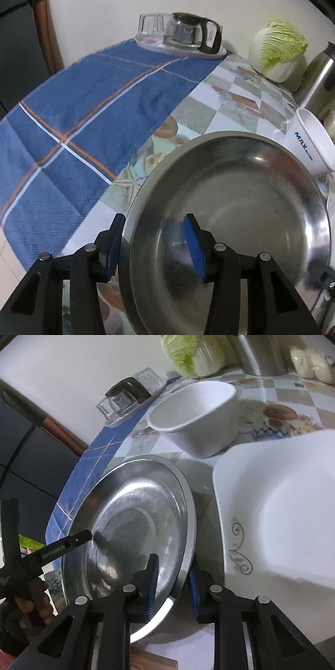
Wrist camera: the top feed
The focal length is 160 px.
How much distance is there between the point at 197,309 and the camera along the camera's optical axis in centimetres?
8.8

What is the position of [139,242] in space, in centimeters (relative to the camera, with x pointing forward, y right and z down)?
(9.8, -1.9, 5.1)

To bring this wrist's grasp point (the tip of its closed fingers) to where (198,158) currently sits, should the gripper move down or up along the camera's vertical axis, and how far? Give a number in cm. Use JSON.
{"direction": "up", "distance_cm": 5.1}

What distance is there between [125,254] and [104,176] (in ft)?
0.26

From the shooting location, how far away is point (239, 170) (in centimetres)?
15.7

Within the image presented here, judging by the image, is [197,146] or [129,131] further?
[129,131]

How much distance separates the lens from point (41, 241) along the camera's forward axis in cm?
9.8

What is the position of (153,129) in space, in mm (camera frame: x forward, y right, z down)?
(176, -15, -44)

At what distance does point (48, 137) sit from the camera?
0.15 meters

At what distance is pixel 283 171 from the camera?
0.16m

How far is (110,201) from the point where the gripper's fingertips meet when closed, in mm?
40

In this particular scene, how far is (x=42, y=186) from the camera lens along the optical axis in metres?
0.12

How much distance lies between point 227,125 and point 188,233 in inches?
6.07

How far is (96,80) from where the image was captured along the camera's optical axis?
0.22m

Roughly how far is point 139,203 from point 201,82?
0.24m

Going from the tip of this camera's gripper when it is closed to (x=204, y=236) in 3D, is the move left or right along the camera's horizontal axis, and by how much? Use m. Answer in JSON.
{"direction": "right", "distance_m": 0.036}

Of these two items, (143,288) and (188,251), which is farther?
(188,251)

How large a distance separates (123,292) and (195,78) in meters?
0.30

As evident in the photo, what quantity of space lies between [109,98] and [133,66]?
11.1cm

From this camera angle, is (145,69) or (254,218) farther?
(145,69)

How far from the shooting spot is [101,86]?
0.21 meters

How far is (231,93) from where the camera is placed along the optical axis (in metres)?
0.24

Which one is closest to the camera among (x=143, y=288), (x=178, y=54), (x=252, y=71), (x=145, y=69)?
(x=143, y=288)

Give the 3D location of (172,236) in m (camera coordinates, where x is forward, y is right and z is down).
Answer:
(0.119, 0.005, 0.055)

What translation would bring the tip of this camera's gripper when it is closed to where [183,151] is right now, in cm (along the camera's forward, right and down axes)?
(0.2, 2.5, -5.6)

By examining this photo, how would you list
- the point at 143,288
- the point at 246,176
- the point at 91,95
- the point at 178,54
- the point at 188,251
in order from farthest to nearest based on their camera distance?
1. the point at 178,54
2. the point at 91,95
3. the point at 246,176
4. the point at 188,251
5. the point at 143,288
